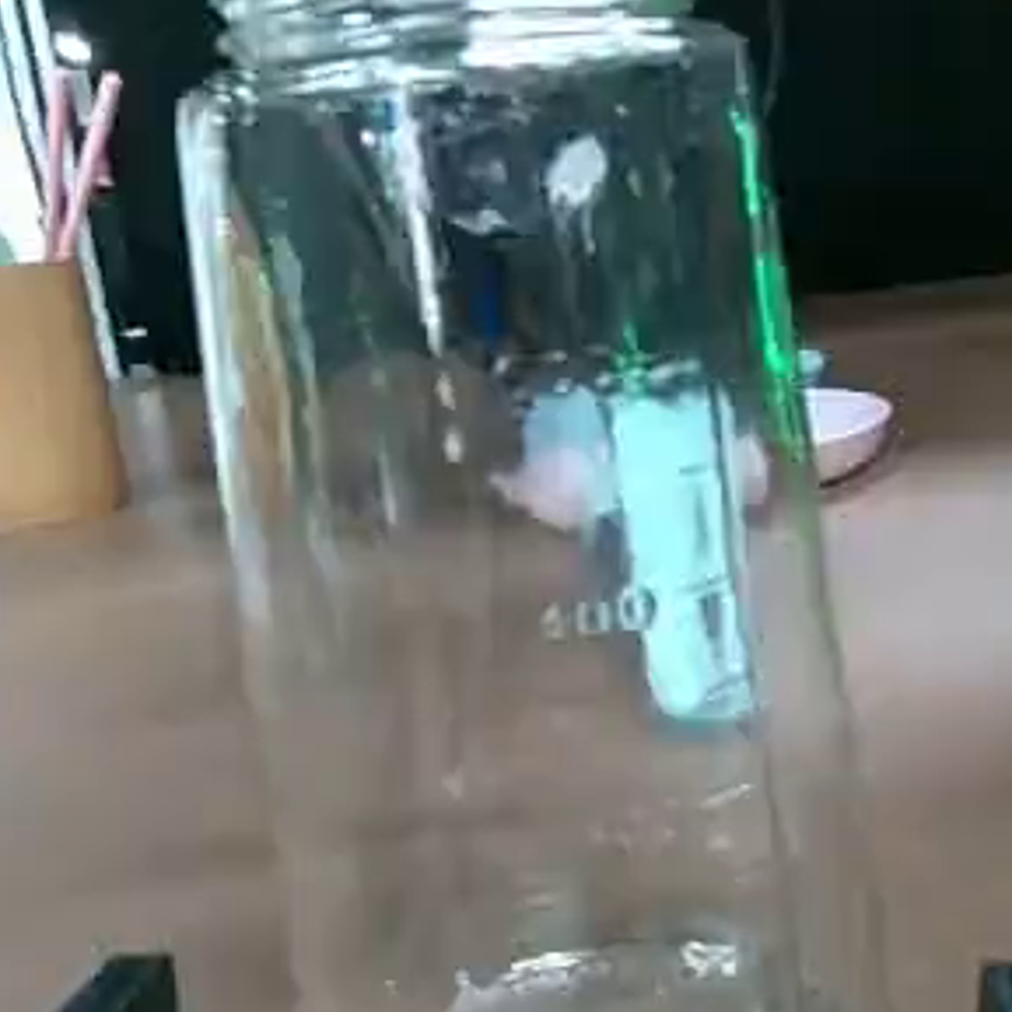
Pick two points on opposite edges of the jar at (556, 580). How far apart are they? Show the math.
True size ≈ 7.1 cm
Edge pixels: (244, 622), (821, 545)
Size in pixels = √((821 − 244)² + (622 − 545)²) = 582 px
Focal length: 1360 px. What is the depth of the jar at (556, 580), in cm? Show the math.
Depth = focal length × true size / size in pixels = 1360 × 7.1 / 582 = 16.6 cm
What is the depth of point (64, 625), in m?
0.51
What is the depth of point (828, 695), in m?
0.17
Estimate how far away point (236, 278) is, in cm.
15.0
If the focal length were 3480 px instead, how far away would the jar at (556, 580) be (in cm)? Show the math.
Depth = focal length × true size / size in pixels = 3480 × 7.1 / 582 = 42.5 cm
